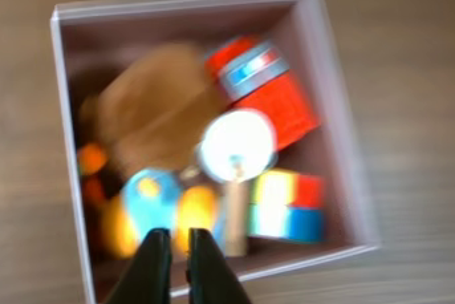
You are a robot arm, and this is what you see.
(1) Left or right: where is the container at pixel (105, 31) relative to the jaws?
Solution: left
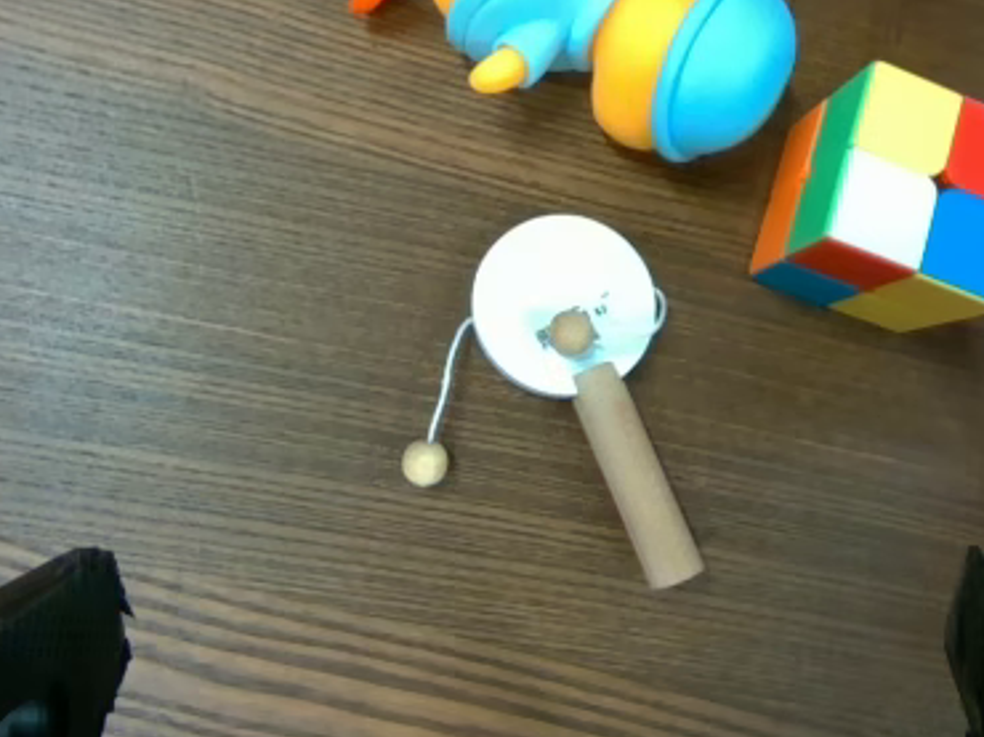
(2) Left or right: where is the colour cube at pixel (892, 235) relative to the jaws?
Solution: right
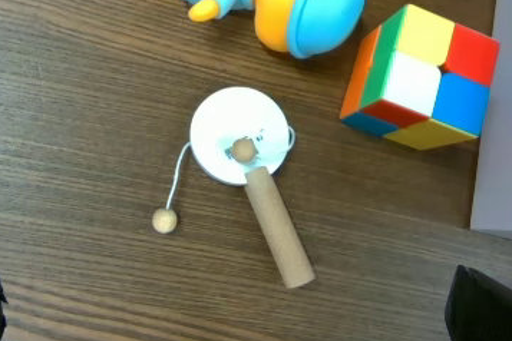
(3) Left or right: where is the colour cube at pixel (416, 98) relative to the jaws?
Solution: right
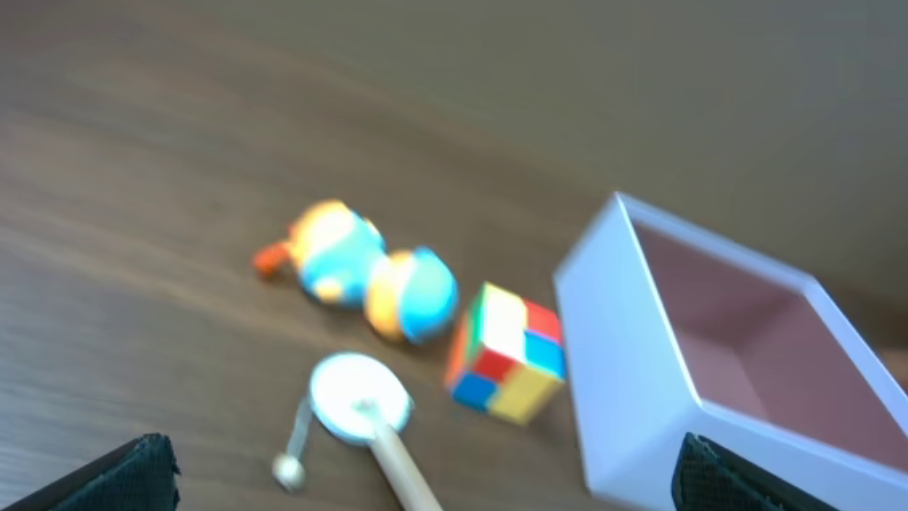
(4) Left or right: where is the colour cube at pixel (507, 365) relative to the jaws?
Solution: right
